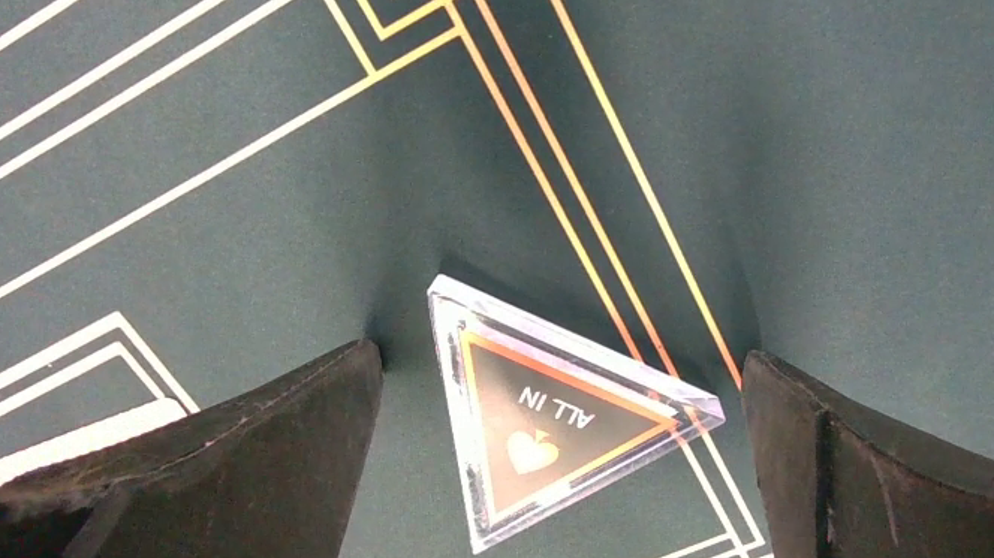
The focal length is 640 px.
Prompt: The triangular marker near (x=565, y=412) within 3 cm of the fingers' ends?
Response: Yes

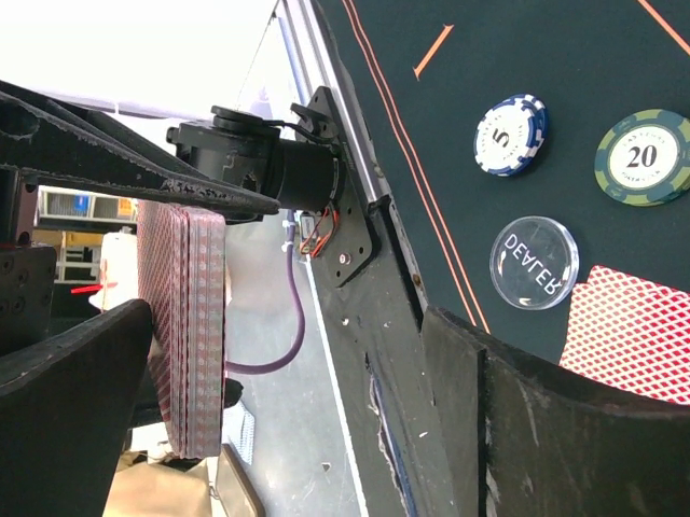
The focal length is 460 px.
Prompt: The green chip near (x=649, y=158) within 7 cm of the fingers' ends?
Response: No

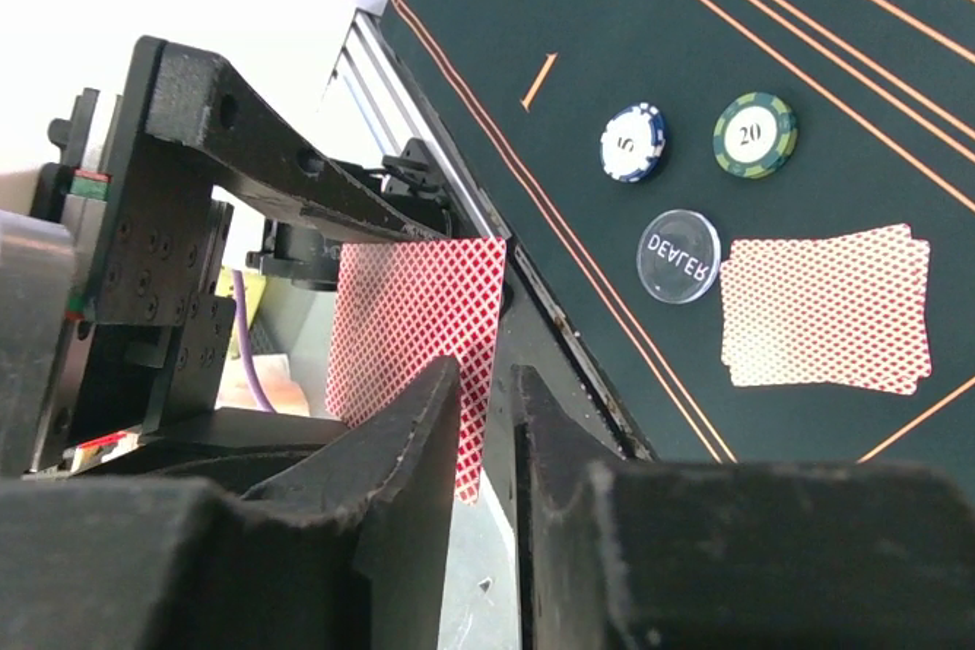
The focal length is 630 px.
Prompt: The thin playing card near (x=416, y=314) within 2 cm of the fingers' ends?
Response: No

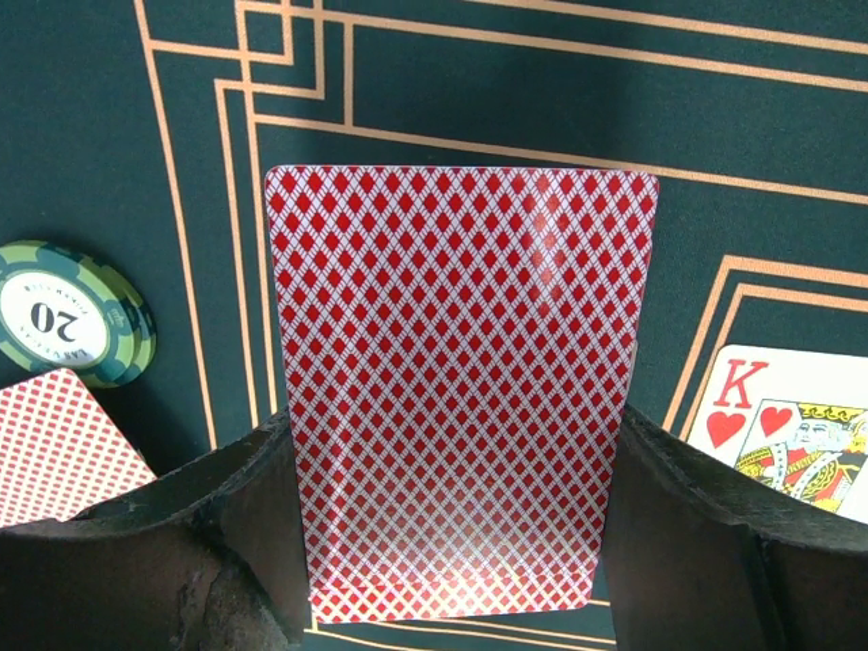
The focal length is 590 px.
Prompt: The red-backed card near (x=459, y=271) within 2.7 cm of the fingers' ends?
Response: No

